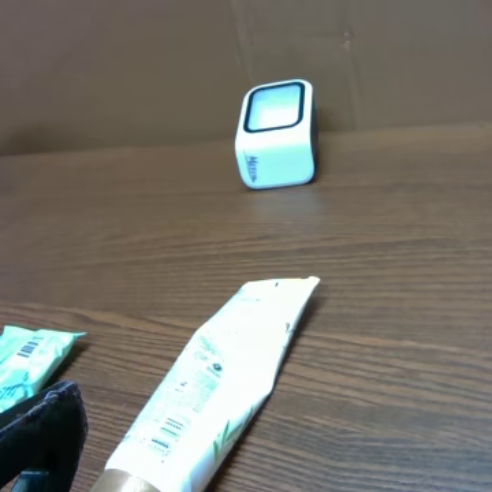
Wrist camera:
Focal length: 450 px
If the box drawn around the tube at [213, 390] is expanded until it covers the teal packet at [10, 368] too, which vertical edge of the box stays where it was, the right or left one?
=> right
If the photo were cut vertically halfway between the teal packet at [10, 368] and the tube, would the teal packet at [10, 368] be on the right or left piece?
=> left
